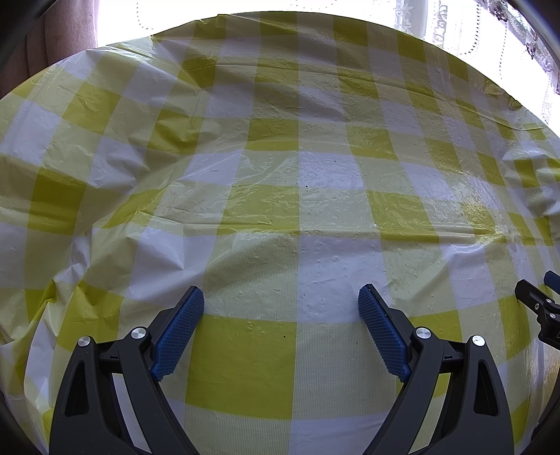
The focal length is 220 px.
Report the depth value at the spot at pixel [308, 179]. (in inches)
Approx. 7.2 inches

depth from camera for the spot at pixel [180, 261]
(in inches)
Approx. 5.2 inches

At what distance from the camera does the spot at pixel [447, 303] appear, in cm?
Approx. 11.0 centimeters

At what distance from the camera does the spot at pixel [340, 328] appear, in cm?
Approx. 10.8 centimeters

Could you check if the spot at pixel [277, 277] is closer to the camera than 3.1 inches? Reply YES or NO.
NO

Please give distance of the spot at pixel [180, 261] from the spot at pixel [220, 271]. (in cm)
Approx. 3.0 centimeters

